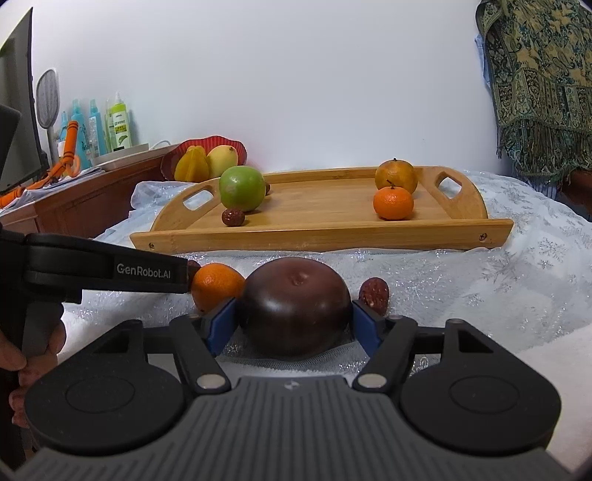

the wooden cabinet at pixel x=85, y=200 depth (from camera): 41.9 cm
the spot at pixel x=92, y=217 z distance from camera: 44.0 cm
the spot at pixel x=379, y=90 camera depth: 64.0 cm
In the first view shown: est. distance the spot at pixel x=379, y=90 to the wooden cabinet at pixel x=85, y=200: 74.1 cm
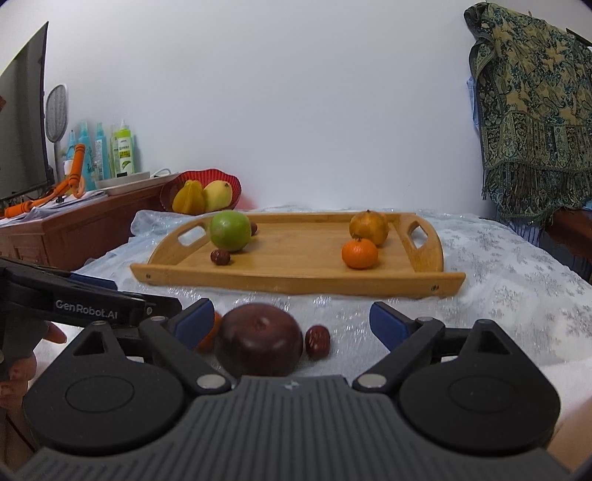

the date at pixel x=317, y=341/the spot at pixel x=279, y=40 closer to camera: the date at pixel x=317, y=341
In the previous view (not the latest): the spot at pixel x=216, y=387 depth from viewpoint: 5.5 cm
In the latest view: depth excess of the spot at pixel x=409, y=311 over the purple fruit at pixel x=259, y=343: 6.0 cm
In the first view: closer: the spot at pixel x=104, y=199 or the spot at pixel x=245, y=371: the spot at pixel x=245, y=371
